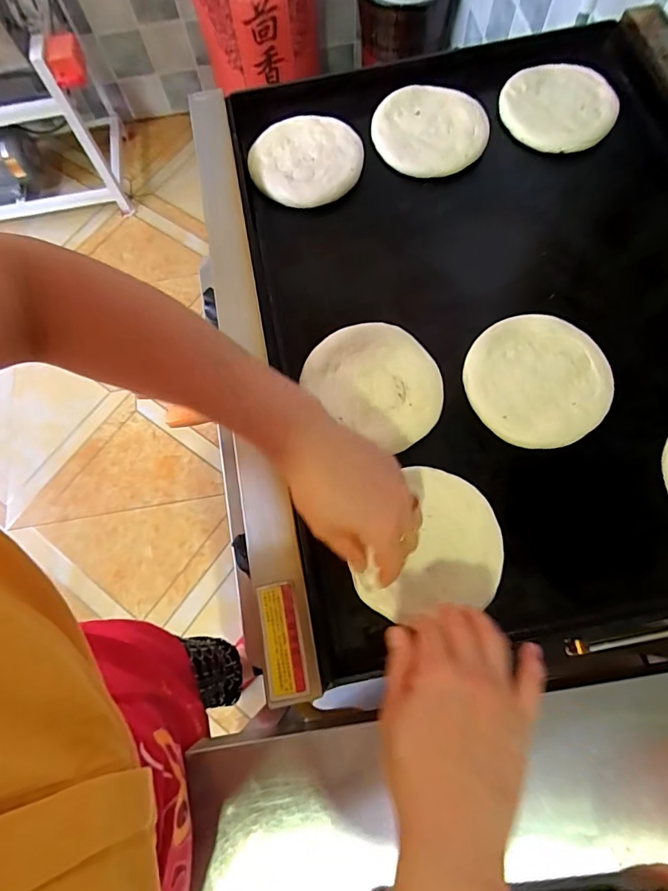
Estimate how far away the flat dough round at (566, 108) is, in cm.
54.4
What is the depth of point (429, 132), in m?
0.534
